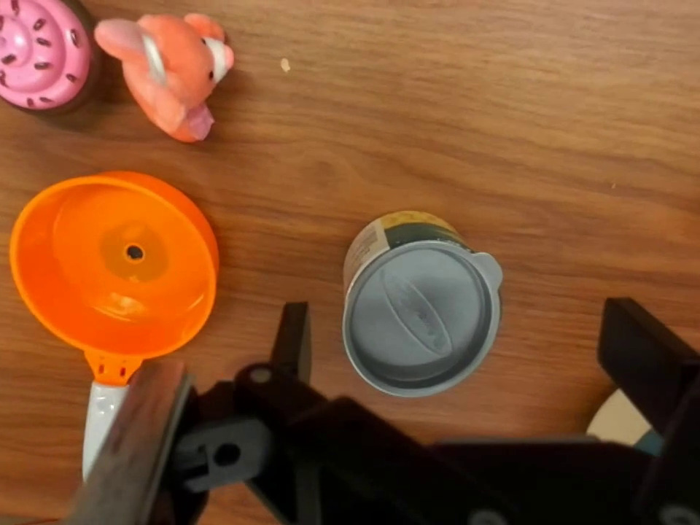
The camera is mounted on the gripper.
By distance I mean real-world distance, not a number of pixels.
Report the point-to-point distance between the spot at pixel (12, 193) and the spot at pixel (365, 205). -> 17.2 centimeters.
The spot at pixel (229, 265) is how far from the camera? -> 27.9 centimeters.
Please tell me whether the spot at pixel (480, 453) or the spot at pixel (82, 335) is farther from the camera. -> The spot at pixel (82, 335).
